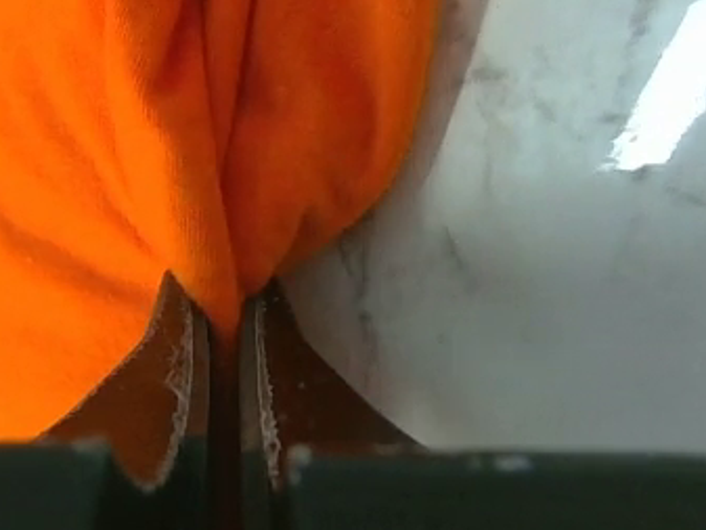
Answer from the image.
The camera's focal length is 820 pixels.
Measured from the camera, the orange t-shirt at x=120, y=9 is 11.5 cm away.
The depth offset of the spot at pixel x=7, y=65 relative to the spot at pixel x=214, y=281 is 3.5 cm.
The spot at pixel x=214, y=281 and the orange t-shirt at x=120, y=9 sit about 4.3 cm from each other.
Measured in 3D, the distance from the spot at pixel x=403, y=329 to the spot at pixel x=572, y=116 is 4.8 cm.
From the camera's viewpoint, the farther of the spot at pixel x=572, y=116 and the spot at pixel x=403, y=329 is the spot at pixel x=403, y=329.
Comparing the spot at pixel x=518, y=417 and the spot at pixel x=669, y=210, the smaller distance from the camera belongs to the spot at pixel x=669, y=210.
